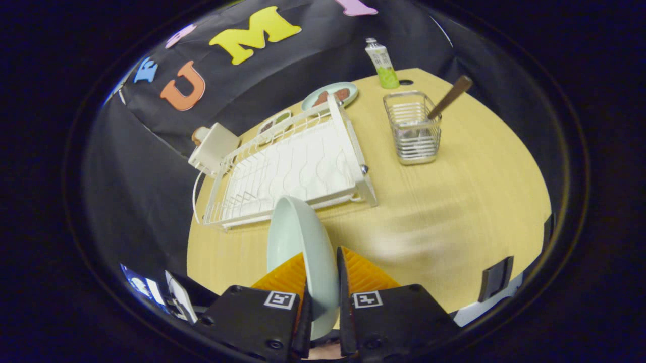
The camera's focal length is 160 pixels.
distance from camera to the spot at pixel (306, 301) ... 7 cm.
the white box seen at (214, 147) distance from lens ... 49 cm.
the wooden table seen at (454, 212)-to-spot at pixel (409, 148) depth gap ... 5 cm.
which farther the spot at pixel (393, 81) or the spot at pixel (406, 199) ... The spot at pixel (393, 81).
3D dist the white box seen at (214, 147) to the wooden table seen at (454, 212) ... 71 cm.
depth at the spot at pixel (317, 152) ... 36 cm.
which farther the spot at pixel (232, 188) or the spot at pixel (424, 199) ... The spot at pixel (232, 188).
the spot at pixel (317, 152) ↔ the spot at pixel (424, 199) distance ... 25 cm.
